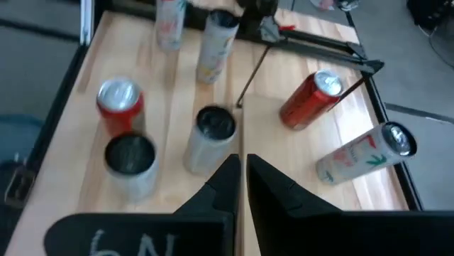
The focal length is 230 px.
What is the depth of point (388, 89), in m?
2.041
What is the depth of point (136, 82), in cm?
47.7
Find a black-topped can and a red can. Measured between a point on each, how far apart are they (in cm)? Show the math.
Black-topped can: at (213, 131), depth ≈ 29.6 cm
Red can: at (120, 94), depth ≈ 32.0 cm
Difference in the image plane ≈ 14.0 cm
Depth difference = 32.0 − 29.6 = 2.4 cm
Distance = √(difference in the image plane² + depth difference²) = √(14.0² + 2.4²) = 14.2 cm
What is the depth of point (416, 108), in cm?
200.7
